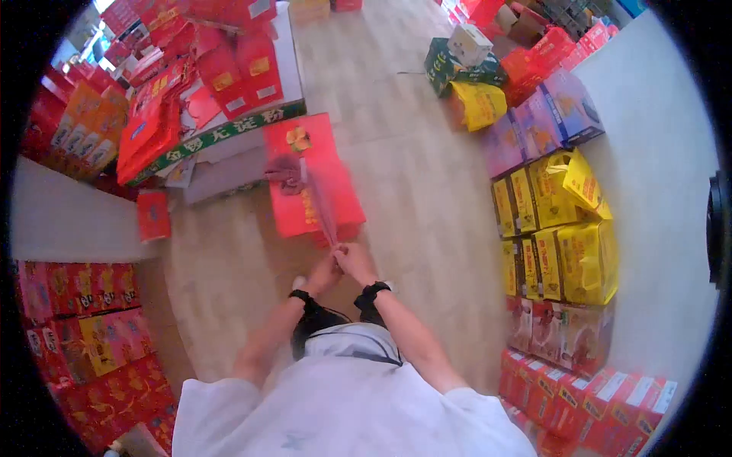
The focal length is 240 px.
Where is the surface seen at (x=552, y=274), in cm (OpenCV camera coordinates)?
(113.4, 27.8, 110.7)

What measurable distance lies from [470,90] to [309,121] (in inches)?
53.69

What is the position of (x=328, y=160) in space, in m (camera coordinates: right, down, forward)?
(-0.135, -0.231, 0.757)

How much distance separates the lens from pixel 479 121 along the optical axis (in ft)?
4.839

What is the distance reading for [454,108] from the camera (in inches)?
61.82

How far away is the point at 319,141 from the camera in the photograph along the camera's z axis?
0.756m

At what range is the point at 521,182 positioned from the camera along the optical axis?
1385 millimetres

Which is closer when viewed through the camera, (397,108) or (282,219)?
(282,219)

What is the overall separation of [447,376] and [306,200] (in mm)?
621

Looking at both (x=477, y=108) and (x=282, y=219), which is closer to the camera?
(x=282, y=219)

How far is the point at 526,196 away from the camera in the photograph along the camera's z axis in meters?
1.350

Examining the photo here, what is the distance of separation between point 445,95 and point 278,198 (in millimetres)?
1607

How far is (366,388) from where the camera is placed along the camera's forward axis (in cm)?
29.0

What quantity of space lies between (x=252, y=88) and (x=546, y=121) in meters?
1.563

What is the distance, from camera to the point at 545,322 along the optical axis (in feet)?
4.074

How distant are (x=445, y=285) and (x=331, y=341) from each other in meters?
1.405

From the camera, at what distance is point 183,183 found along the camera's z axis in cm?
124.2

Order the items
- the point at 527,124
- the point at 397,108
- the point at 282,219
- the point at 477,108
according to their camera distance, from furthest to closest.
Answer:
the point at 397,108, the point at 477,108, the point at 527,124, the point at 282,219

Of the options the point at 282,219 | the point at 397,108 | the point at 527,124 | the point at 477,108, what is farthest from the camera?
the point at 397,108

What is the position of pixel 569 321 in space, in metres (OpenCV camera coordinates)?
(1.252, 0.572, 0.969)

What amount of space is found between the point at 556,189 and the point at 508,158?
0.464 meters

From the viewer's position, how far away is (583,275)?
841 mm
